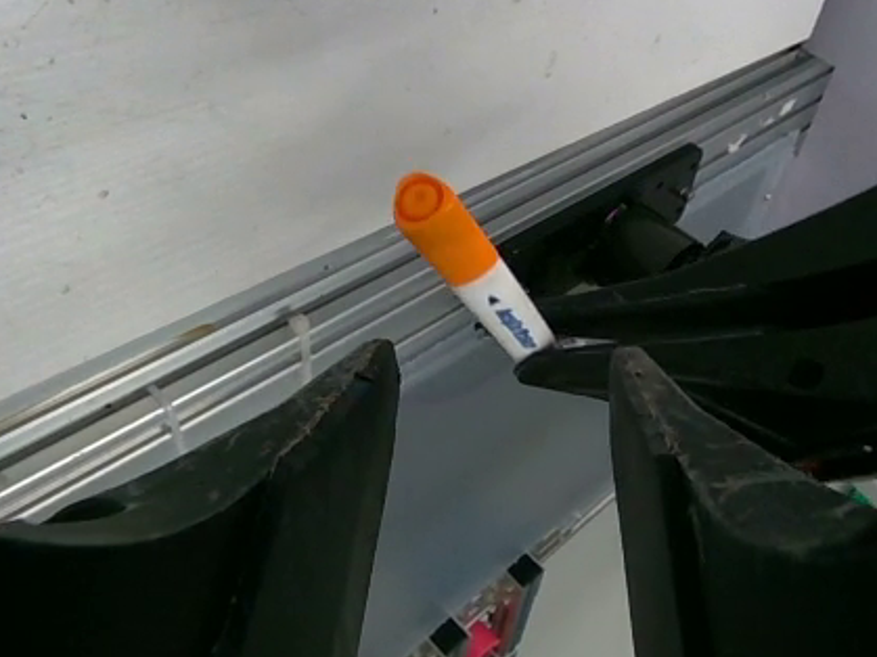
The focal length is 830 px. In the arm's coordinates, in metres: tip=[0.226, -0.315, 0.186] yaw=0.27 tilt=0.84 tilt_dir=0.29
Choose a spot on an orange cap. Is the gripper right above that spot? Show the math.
Orange cap: at (432, 218)
Spot straight below the gripper: (56, 12)
Error right in the picture ≈ 0.006 m
Error up in the picture ≈ 0.016 m (as if seen from straight overhead; perspective puts the point's pixel below the landing spot)
Picture right, in the arm's axes = (cos(yaw), sin(yaw)) = (cos(0.27), sin(0.27)) = (0.964, 0.267)
Picture up, in the arm's axes = (-sin(yaw), cos(yaw)) = (-0.267, 0.964)
Move = error right × picture right + error up × picture up = 0.006 × (0.964, 0.267) + 0.016 × (-0.267, 0.964) = (0.002, 0.017) m
New position = tip + move = (0.226, -0.315) + (0.002, 0.017) = (0.228, -0.298) m
Distance to move = √(0.002² + 0.017²) = 0.017 m
Lined up (within 0.02 m)? 0.017 < 0.02, so yes
